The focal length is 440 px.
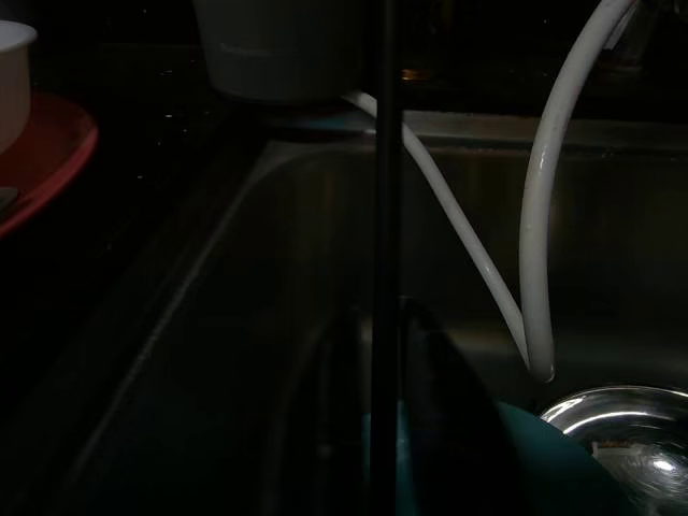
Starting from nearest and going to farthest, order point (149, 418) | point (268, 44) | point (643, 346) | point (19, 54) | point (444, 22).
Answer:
point (149, 418) < point (19, 54) < point (268, 44) < point (444, 22) < point (643, 346)

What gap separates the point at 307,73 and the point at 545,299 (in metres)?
0.19

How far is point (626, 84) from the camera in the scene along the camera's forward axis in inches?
11.73

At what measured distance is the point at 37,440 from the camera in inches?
4.56

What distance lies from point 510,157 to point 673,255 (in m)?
0.14

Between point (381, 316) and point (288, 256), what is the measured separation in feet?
0.73

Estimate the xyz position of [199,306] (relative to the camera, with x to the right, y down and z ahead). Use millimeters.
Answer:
(-62, 26, 187)

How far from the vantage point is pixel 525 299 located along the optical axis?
0.544 ft

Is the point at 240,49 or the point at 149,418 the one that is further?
the point at 240,49

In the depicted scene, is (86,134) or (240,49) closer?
(86,134)

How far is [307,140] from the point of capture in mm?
295

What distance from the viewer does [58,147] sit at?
0.604 ft

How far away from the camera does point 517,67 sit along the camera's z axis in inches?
13.08

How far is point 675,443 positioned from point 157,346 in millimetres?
329

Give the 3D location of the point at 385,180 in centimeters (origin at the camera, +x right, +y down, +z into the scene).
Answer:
(0.6, -1.0, 6.4)

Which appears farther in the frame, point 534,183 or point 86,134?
point 86,134

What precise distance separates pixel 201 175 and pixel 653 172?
282 millimetres

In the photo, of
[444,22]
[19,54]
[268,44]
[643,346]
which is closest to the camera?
[19,54]

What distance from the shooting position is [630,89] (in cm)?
29.6

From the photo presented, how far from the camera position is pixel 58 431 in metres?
0.12

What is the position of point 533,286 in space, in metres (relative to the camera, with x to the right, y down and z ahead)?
(0.071, 0.015, 0.163)

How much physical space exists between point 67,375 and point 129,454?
0.03 metres

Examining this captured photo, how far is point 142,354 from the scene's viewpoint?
0.499 ft
